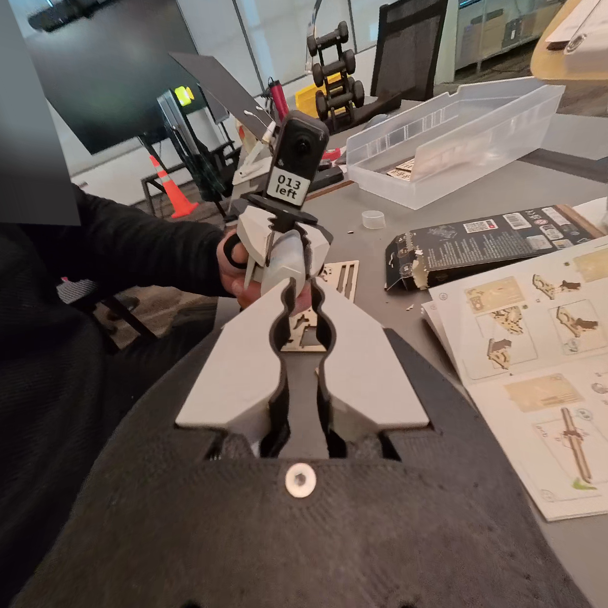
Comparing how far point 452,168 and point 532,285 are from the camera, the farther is point 452,168.
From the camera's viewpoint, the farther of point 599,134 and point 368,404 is point 599,134.
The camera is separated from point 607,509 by 14.5 cm.
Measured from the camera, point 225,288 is 31.5 cm away.
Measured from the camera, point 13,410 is 18.5 cm away.
